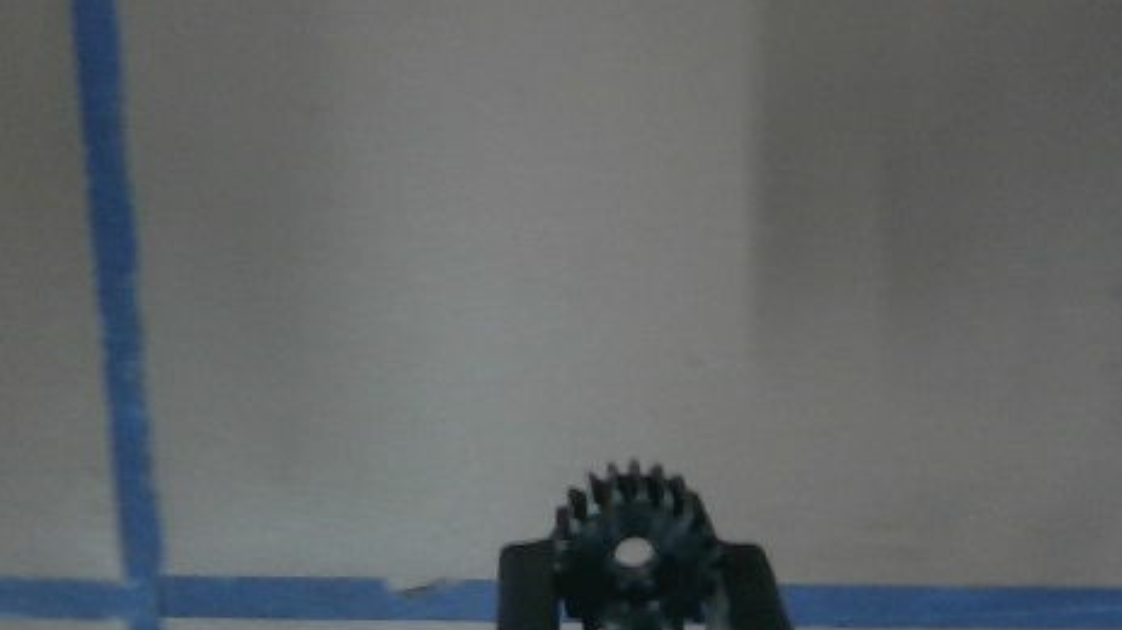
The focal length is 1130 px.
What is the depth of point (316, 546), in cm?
24.4
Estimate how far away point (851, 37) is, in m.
0.221
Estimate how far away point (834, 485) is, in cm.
23.4
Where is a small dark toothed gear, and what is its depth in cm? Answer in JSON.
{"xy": [636, 548], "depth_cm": 15.4}
